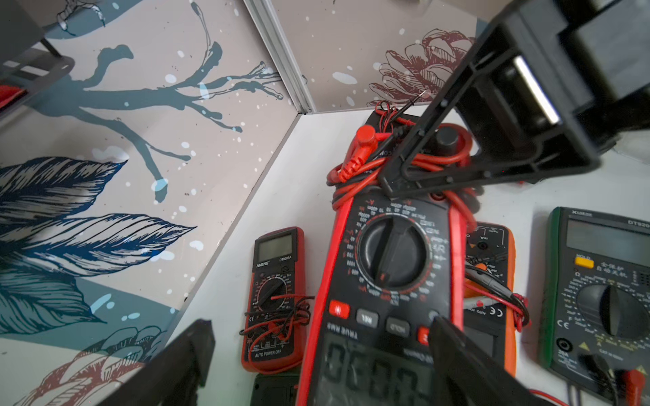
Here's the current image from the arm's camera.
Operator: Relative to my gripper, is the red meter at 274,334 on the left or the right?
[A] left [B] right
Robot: A
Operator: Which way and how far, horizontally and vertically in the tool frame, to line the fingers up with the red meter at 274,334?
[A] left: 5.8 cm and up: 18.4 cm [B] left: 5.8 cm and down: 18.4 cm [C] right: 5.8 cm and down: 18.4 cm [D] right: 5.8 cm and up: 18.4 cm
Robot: B
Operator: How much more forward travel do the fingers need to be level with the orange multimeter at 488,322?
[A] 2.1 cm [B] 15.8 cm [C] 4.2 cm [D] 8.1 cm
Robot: D
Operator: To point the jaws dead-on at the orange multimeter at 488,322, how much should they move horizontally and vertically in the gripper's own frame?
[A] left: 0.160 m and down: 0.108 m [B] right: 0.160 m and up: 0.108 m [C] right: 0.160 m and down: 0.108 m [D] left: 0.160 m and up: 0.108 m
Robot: C
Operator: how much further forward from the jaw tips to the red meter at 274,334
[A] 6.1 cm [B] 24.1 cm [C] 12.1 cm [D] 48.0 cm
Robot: C
